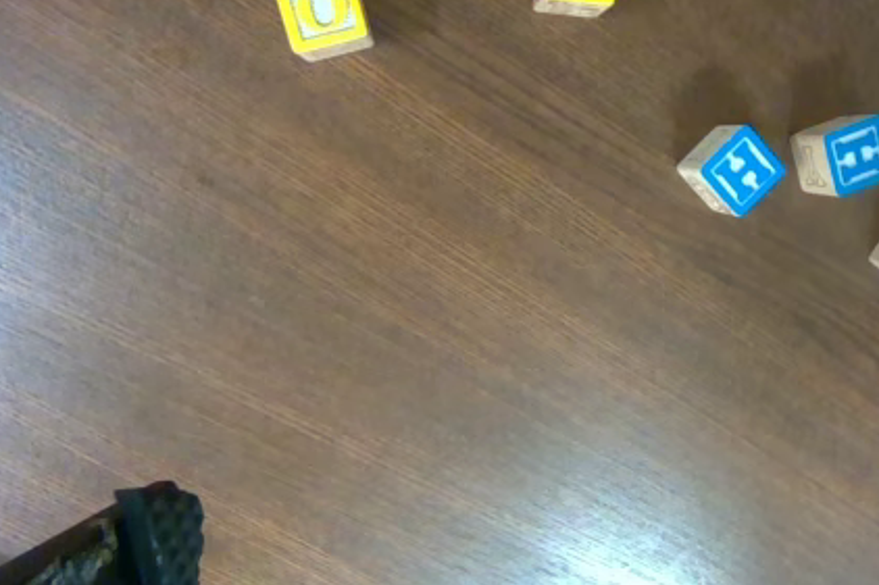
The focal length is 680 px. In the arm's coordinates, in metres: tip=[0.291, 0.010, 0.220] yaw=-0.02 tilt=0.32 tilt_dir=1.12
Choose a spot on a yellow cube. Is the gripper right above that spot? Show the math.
Yellow cube: at (319, 5)
Going straight down, the gripper lands at: (463, 267)
Gap right in the picture ≈ -0.056 m
Gap up in the picture ≈ 0.109 m
Picture right, in the arm's axes = (cos(yaw), sin(yaw)) = (cos(-0.02), sin(-0.02)) = (1.000, -0.020)
Picture up, in the arm's axes = (-sin(yaw), cos(yaw)) = (0.020, 1.000)
Move = gap right · picture right + gap up · picture up = -0.056 · (1.000, -0.020) + 0.109 · (0.020, 1.000) = (-0.054, 0.110) m
New position = tip + move = (0.291, 0.010) + (-0.054, 0.110) = (0.237, 0.120) m
Distance to move = √((-0.054)² + 0.110²) = 0.123 m
Lined up (within 0.02 m)? 0.123 ≥ 0.02, so no
